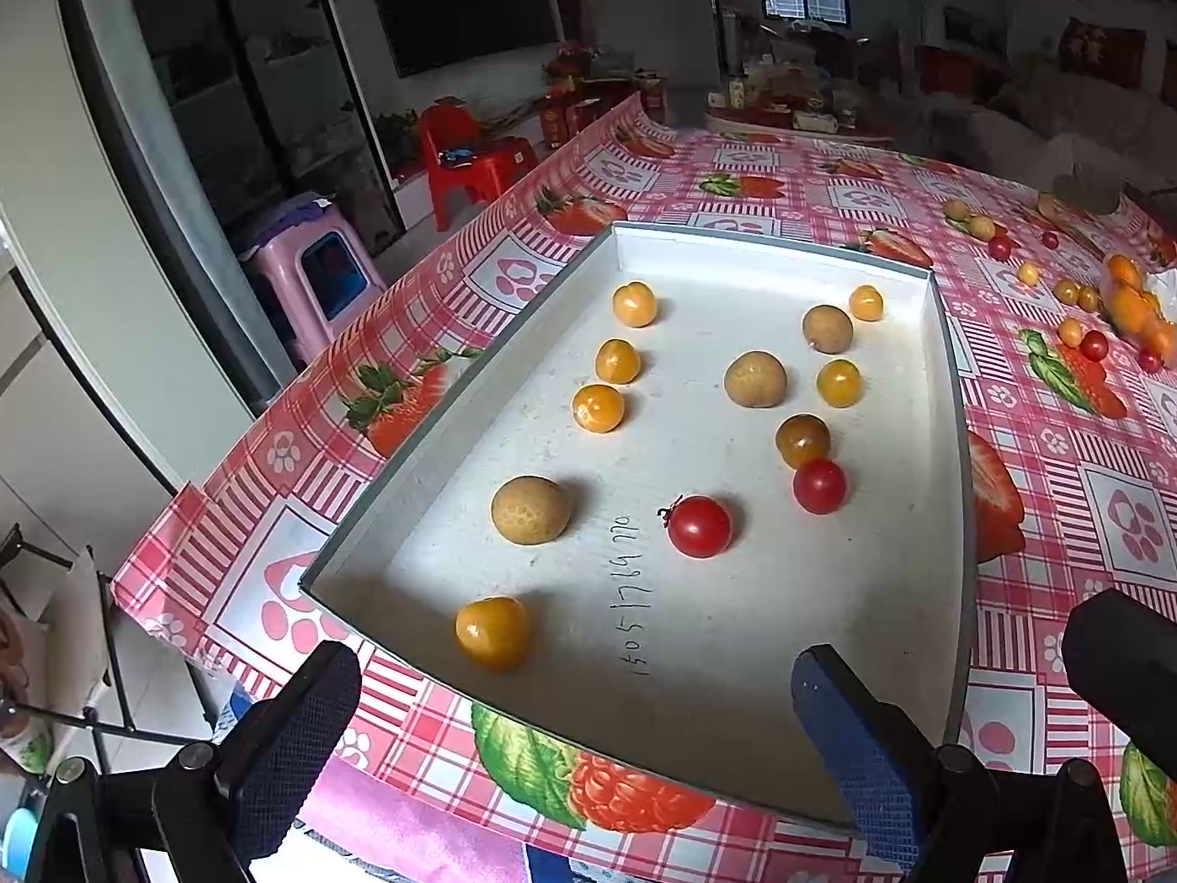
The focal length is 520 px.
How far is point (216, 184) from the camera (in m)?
1.069
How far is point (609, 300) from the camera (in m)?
0.307
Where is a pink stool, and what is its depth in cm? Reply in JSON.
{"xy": [315, 257], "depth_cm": 117.2}
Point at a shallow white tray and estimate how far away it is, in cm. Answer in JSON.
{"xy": [859, 265], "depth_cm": 25.3}
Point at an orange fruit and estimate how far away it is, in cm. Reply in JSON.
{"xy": [492, 633], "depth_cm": 15.5}
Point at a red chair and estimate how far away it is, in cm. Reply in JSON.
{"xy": [450, 129], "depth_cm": 169.7}
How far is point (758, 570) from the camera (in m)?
0.176
